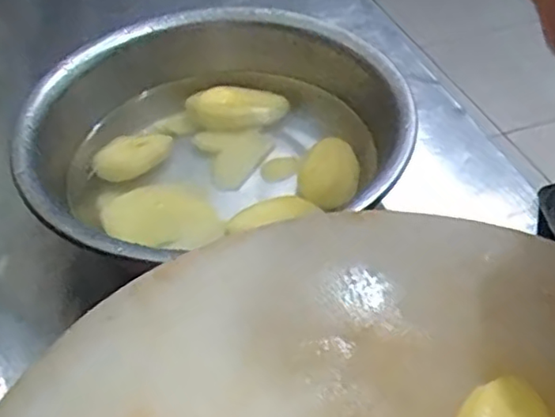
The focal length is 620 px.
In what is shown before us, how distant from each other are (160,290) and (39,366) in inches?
2.62

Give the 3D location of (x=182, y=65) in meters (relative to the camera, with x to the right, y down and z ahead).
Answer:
(-0.093, -0.139, 0.594)

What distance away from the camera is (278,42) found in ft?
1.871

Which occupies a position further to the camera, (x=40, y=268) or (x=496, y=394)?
(x=40, y=268)

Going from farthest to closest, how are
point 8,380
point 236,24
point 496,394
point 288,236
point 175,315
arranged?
point 236,24
point 8,380
point 288,236
point 175,315
point 496,394

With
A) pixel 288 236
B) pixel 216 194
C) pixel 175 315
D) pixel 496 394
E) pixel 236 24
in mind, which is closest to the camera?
pixel 496 394

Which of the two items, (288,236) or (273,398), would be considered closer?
(273,398)

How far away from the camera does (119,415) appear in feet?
0.891

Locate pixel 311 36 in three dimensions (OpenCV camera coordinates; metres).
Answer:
(0.032, -0.157, 0.562)

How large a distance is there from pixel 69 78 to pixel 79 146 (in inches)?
2.47

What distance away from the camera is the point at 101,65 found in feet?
1.832

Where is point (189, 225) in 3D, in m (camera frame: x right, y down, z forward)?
(-0.070, 0.014, 0.487)

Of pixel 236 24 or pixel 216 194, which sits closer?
pixel 216 194

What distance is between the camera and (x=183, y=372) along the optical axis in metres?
0.286

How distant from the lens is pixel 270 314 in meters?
0.309

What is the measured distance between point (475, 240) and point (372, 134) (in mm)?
203

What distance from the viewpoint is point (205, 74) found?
59.5 cm

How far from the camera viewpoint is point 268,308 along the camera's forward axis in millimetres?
312

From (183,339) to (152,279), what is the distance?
0.130 ft

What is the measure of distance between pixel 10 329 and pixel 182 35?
0.306m

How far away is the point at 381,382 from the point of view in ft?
0.895

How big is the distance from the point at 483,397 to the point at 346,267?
0.299ft

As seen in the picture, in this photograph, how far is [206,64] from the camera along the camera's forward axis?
0.592 meters
